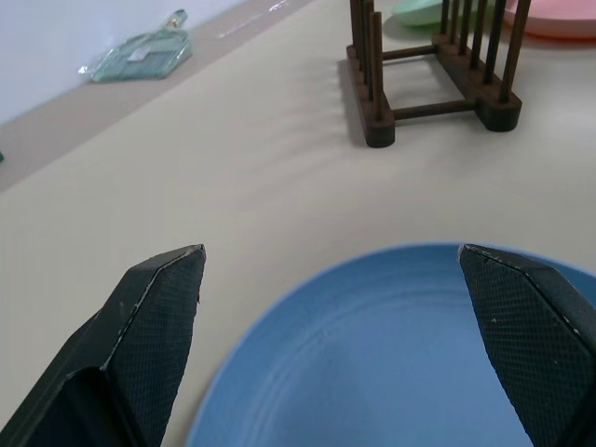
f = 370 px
> Tell me by how much the surface at (446, 25) is farther from the camera than the plate @ (391, 364). Use meters.
About 0.239 metres
> Between the surface at (140, 345) and the surface at (354, 260), what's closest to the camera?
The surface at (140, 345)
> What's the depth of the surface at (453, 160) in this frame? Use meters.
About 0.271 metres
> Find the distance between the surface at (247, 374) and the camera. Use meters.
About 0.157 metres
> depth of the surface at (346, 133)
Use meters.
About 0.323 metres
> What depth would a depth sensor at the camera report for the surface at (370, 389)? Use meters.
About 0.151 metres
